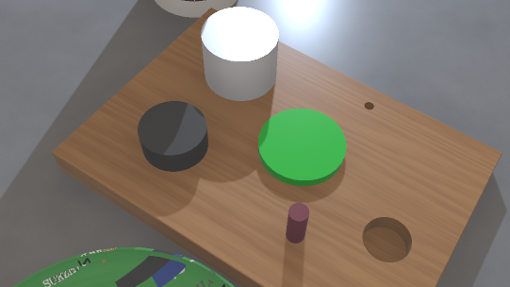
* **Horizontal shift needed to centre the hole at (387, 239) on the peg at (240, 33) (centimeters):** 14
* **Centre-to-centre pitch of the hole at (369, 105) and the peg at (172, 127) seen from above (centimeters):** 12
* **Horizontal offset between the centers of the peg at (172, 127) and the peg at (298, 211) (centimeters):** 9
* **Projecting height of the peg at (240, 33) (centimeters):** 3
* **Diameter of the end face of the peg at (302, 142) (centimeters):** 5
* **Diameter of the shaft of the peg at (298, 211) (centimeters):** 1
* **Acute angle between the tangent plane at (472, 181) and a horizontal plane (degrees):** 0
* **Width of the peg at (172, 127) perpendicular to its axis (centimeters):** 4
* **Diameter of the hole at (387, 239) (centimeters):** 3
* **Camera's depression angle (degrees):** 55
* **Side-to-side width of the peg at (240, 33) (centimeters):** 5
